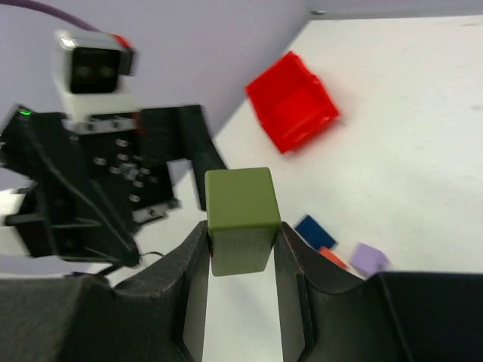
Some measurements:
(1) I'm wondering whether the green block is less wide than 50 millimetres. True or false?
Solution: True
(2) Where along the depth axis is the green block, counting from the camera? [millimeters] Digits only.
Solution: 122
